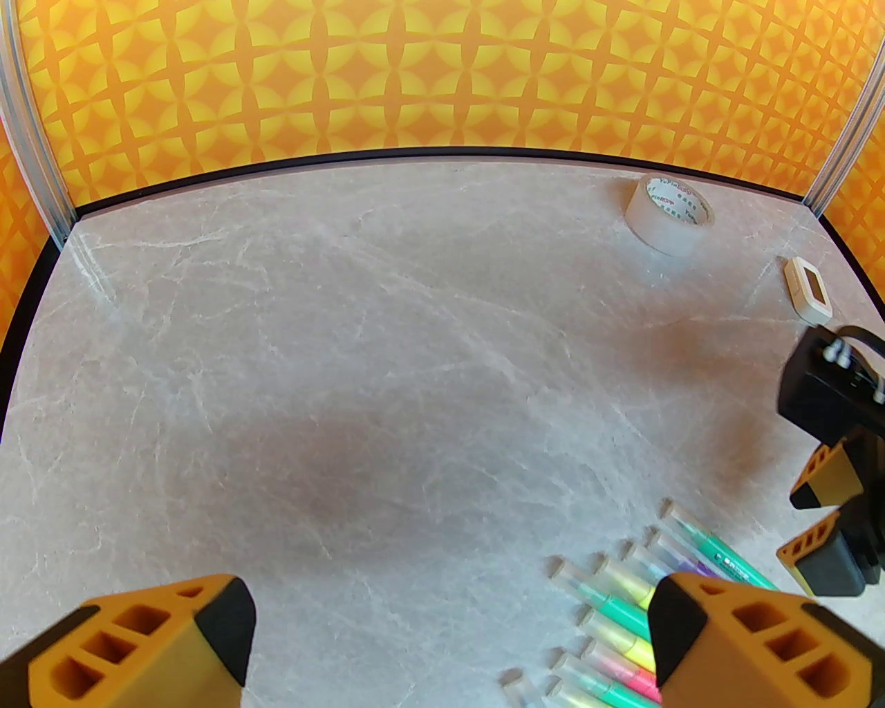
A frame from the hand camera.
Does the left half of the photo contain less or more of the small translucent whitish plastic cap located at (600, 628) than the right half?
Less.
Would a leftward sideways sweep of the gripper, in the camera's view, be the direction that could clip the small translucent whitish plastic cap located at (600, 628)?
No.
